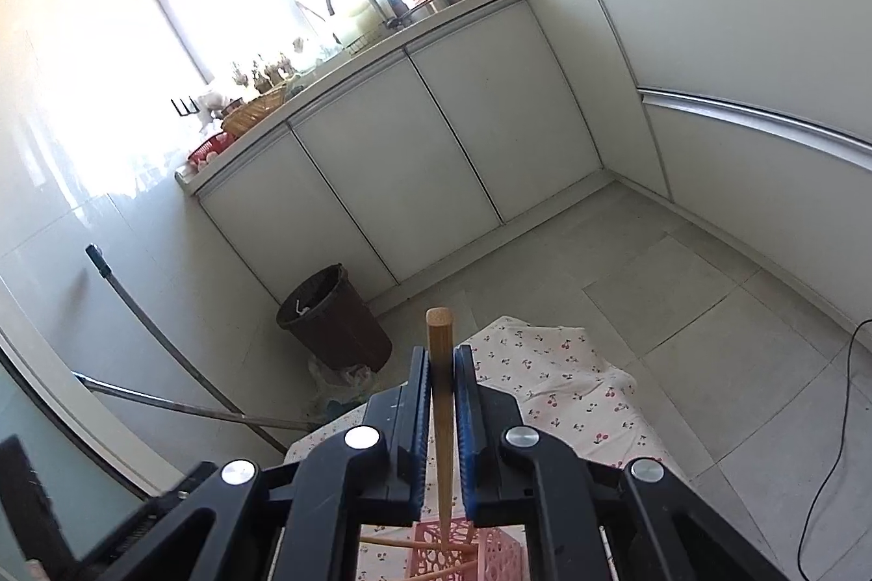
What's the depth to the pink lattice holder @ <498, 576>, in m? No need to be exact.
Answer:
~0.27 m
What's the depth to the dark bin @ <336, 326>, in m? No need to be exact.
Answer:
~1.07 m
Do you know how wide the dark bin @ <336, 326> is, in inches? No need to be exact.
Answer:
~8 in
